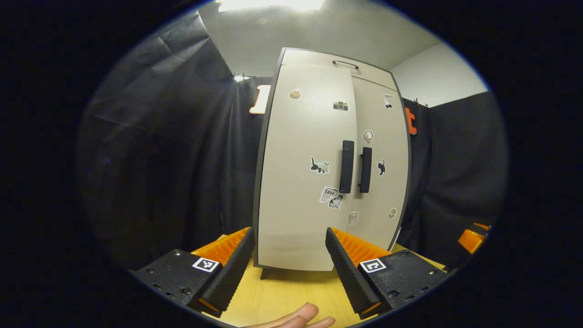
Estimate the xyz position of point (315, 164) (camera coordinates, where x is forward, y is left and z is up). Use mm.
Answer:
(369, -60, 5)

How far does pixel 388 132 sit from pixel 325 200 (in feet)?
1.382

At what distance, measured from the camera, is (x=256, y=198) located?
379 millimetres

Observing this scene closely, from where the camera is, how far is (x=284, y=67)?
1.342 ft

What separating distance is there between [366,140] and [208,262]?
1.870 feet

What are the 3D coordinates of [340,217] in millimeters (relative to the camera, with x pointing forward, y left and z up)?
(352, -130, -155)

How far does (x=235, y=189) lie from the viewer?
914 millimetres

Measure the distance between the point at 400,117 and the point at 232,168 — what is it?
1.001m

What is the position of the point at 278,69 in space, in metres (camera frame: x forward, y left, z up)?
(0.413, 0.046, 0.395)

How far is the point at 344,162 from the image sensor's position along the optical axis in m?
0.334

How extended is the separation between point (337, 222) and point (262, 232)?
214mm

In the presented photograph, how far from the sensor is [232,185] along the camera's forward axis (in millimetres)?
882

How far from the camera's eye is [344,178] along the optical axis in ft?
1.087

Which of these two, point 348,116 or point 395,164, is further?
point 395,164

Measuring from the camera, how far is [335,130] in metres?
0.368

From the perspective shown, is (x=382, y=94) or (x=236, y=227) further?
(x=236, y=227)

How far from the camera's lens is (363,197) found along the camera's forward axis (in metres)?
0.474

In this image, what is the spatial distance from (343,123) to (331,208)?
0.855ft

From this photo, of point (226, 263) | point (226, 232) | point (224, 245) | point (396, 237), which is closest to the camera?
point (226, 263)

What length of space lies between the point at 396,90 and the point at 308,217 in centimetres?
78.5

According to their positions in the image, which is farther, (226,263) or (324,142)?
(324,142)

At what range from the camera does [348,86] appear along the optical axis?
1.204 ft

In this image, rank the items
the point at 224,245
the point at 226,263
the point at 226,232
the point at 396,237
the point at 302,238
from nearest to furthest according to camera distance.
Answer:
the point at 226,263 < the point at 224,245 < the point at 302,238 < the point at 396,237 < the point at 226,232
